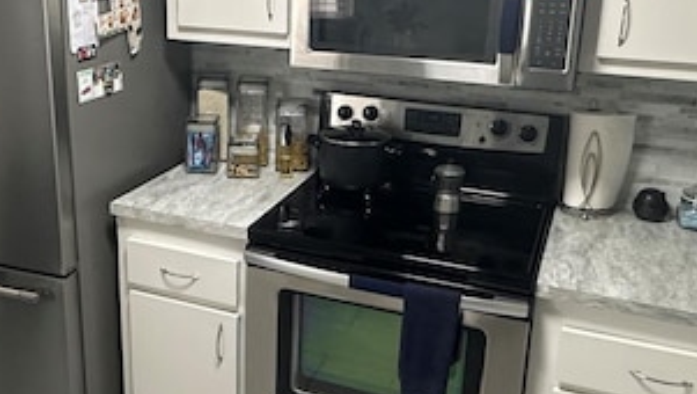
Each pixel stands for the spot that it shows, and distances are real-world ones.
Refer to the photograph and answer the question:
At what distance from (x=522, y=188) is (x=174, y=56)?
3.83 feet

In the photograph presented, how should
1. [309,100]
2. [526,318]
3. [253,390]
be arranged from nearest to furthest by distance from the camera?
1. [526,318]
2. [253,390]
3. [309,100]

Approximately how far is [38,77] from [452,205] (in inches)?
45.8

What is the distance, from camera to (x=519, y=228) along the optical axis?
6.92 ft

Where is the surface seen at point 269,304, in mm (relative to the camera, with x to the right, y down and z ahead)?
(-213, 281, 2024)

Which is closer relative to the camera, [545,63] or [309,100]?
[545,63]

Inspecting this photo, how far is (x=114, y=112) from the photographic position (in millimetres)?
2162

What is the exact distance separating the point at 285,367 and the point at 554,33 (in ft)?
3.60

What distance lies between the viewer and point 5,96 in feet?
6.35

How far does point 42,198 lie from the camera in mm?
2009

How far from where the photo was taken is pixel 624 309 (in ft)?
5.87

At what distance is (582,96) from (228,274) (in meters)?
1.13

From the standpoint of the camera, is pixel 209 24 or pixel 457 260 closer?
pixel 457 260

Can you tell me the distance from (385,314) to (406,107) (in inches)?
27.0

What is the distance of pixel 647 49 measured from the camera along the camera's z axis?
1.92 m

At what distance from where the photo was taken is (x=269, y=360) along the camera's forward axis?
2.08m

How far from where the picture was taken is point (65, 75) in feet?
6.31

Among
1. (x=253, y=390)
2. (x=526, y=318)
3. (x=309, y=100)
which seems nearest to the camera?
(x=526, y=318)

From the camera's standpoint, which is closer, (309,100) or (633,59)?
(633,59)

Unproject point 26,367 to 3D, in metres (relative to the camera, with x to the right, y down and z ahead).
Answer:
(-0.96, 0.51, 2.22)

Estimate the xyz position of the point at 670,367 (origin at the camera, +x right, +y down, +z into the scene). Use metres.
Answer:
(0.70, 0.37, 1.80)

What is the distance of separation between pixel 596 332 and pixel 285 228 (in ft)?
2.55

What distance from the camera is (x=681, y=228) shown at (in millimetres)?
2171
